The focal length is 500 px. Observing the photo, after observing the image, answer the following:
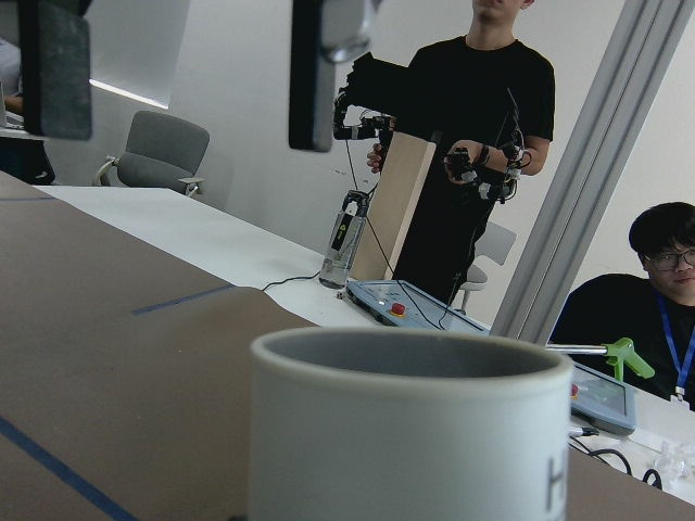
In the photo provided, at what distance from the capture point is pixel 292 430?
4.73 inches

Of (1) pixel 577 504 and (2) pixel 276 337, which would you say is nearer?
(2) pixel 276 337

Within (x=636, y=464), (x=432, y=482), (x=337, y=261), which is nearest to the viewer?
(x=432, y=482)

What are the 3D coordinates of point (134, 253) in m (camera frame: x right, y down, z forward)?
(-0.326, -0.008, 0.764)

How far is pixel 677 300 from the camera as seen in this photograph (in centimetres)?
138.5

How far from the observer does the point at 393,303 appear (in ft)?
3.747

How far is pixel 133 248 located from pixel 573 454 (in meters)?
0.676

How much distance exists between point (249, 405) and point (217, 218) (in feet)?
3.637

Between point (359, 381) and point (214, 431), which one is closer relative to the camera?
point (359, 381)

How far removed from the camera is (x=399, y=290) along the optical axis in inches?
49.06

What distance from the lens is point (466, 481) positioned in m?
0.114

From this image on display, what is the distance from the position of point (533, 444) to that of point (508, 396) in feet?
0.049

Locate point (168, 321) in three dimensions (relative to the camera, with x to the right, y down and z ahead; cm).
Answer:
(-21.2, 7.4, 59.2)

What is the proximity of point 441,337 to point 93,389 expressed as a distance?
0.369 metres

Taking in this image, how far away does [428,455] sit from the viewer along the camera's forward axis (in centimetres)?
11.2

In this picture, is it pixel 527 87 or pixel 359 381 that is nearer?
pixel 359 381

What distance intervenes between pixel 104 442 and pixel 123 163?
8.444ft

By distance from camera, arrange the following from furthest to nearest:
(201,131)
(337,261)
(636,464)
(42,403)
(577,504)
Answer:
(201,131) → (337,261) → (636,464) → (577,504) → (42,403)

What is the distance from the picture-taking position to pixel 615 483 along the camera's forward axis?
54.9cm

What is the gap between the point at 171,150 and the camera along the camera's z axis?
2693 millimetres

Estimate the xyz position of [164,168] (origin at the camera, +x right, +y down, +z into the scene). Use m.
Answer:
(-0.974, -0.476, 2.654)

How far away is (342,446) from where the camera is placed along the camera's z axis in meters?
0.114

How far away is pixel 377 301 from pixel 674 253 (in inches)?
33.27
